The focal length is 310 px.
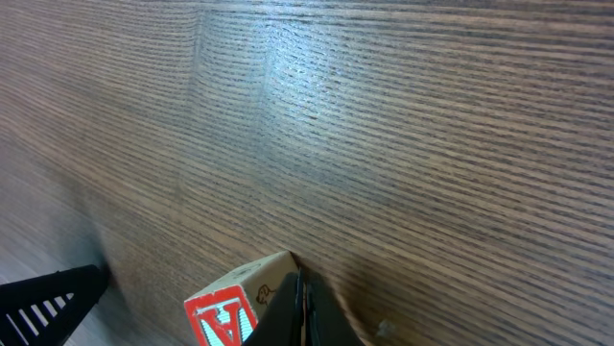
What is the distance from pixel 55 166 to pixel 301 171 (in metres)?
0.17

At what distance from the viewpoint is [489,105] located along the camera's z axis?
0.08m

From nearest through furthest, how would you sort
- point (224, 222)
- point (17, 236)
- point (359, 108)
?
point (359, 108)
point (224, 222)
point (17, 236)

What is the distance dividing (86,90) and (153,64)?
56mm

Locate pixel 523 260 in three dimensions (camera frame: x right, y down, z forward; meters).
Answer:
(0.060, 0.024, 0.085)

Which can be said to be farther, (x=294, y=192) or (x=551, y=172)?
(x=294, y=192)

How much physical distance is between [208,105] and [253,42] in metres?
0.03

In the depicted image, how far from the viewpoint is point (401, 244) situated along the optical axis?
9.9cm

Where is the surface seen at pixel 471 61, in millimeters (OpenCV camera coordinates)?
(45, -30, 84)

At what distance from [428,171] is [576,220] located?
0.04 meters

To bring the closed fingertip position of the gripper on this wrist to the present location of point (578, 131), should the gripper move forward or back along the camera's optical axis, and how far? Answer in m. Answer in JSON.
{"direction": "back", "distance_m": 0.019}

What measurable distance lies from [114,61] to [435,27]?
0.478 ft

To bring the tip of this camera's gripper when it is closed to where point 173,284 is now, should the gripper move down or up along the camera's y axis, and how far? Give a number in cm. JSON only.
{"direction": "down", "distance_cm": 2.1}

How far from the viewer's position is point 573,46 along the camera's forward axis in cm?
7.4

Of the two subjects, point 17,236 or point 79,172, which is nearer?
point 79,172

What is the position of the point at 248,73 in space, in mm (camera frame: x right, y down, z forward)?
(-21, -37, 117)

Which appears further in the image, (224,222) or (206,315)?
(224,222)

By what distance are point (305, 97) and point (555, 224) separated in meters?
0.08

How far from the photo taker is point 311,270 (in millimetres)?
116

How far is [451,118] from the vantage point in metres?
0.09

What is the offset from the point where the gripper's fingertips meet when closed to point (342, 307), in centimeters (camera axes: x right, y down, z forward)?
(1.4, 1.4, 1.7)

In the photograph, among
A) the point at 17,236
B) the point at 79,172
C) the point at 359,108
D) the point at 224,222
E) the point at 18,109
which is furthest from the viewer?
the point at 17,236

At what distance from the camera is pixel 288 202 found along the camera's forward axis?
0.12 meters

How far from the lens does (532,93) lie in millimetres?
79

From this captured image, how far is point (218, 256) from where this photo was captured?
5.38 inches

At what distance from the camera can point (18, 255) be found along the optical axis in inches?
9.11

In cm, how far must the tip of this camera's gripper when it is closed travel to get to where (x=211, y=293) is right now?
3.0
